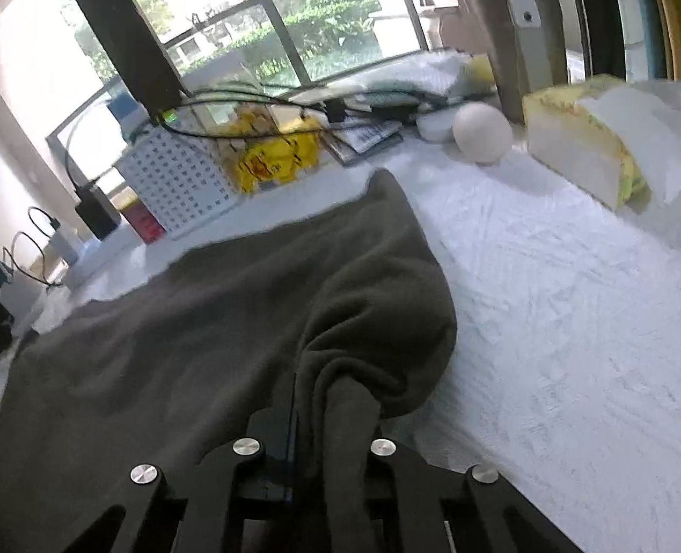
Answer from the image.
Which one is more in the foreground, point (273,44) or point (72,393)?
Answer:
Point (72,393).
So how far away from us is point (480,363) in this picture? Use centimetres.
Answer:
Roughly 12.9 centimetres.
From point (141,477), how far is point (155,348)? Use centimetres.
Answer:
Roughly 15.1 centimetres.
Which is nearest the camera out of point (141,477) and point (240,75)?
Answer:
Point (141,477).
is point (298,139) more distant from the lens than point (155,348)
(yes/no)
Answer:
Yes.
